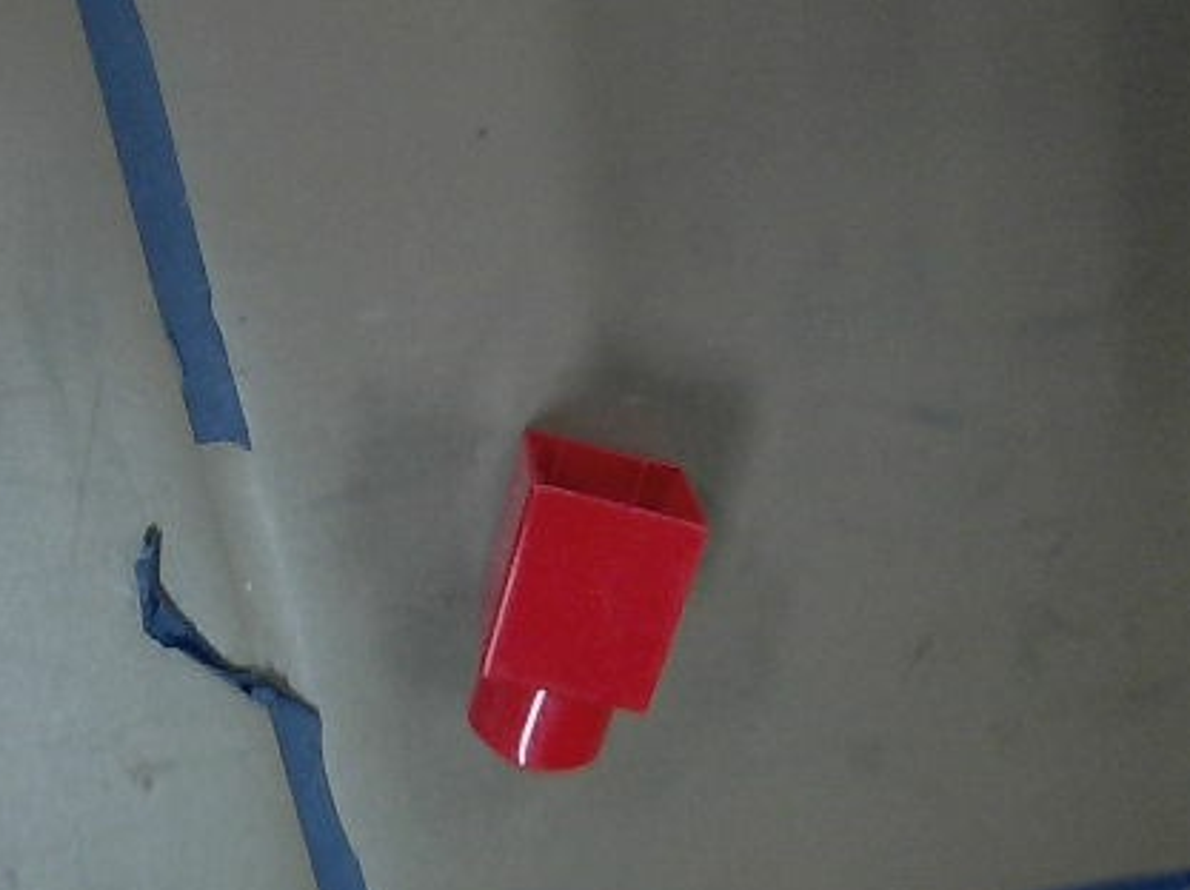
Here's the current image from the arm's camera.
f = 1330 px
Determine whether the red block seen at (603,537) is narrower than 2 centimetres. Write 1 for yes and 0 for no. 0
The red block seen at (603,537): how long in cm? 6.0 centimetres
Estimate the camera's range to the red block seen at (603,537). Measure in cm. 22.2 centimetres
